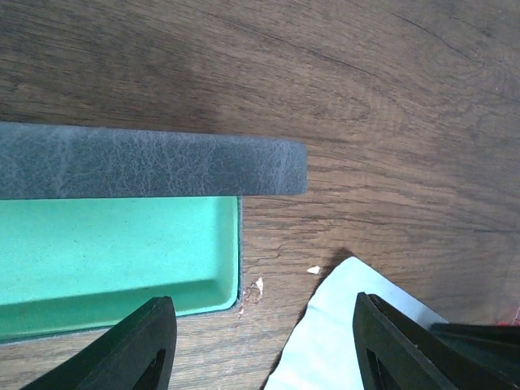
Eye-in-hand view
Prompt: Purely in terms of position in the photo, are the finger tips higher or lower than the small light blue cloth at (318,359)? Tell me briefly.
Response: In the photo, the finger tips appear higher than the small light blue cloth at (318,359).

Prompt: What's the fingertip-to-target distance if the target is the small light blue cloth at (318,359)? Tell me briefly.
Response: It measures 5.3 inches.

